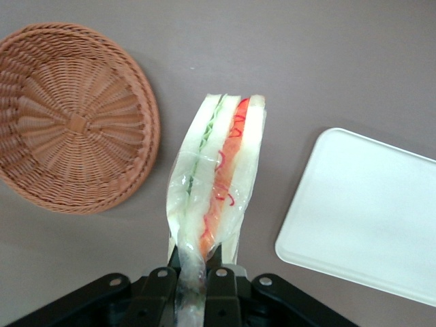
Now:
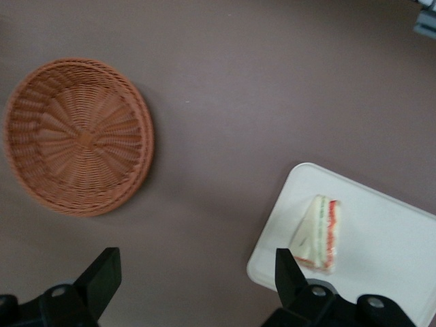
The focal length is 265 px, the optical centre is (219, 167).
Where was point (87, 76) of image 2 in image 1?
[67, 46]
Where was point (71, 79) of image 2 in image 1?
[48, 51]
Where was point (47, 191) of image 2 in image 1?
[41, 189]
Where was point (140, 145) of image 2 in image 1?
[143, 125]
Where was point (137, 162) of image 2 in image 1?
[141, 145]
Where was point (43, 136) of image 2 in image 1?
[26, 125]
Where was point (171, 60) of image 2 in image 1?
[167, 17]
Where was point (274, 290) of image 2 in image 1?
[305, 267]
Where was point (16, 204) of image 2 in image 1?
[8, 206]
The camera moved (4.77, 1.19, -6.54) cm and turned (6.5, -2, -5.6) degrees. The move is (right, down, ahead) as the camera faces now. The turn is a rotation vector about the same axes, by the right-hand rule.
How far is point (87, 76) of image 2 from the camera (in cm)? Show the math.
Same point in image 1: (67, 46)
Lens distortion: small
With the camera's turn undone = (67, 46) rotated by (-6.5, 2, 5.6) degrees = (96, 70)
Parallax in x = 96 - 87 = 9 px, too small to triangulate
Depth by eye ~ 49.7 cm
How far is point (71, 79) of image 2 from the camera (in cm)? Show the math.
Same point in image 1: (48, 51)
Lens distortion: small
With the camera's turn undone = (48, 51) rotated by (-6.5, 2, 5.6) degrees = (78, 73)
Parallax in x = 78 - 71 = 7 px, too small to triangulate
Depth by eye ~ 50.4 cm
